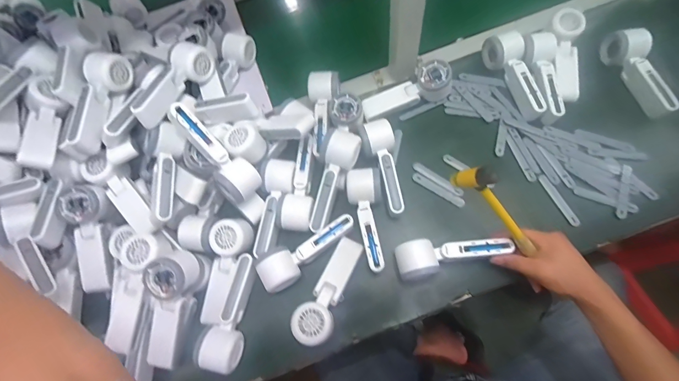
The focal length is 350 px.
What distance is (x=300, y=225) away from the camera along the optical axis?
0.559m

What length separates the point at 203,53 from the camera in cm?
56.4

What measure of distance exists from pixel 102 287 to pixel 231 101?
35.7 centimetres

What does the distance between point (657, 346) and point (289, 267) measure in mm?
482

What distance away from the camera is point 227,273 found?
543mm

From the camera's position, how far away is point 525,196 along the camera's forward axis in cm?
57.3

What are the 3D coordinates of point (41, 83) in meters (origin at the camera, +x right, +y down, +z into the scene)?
(-0.454, -0.162, 0.526)

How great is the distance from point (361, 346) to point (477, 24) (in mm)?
1254

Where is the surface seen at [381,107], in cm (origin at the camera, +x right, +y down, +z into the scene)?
(7.6, -15.1, 63.1)

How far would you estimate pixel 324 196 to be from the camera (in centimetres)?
54.7

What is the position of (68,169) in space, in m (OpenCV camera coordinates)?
(-0.430, -0.033, 0.548)

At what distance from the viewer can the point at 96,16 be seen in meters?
0.647

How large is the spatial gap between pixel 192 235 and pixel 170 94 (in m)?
0.225

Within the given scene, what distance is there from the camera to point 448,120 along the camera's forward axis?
62.8cm

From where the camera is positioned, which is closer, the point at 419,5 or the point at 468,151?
the point at 419,5

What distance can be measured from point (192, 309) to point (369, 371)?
1.114 ft

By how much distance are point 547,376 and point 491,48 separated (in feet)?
1.968

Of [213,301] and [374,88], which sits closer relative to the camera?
[213,301]

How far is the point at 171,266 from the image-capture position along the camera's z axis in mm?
475

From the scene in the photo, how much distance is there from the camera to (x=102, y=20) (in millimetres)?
655

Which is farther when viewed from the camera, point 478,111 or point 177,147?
point 478,111
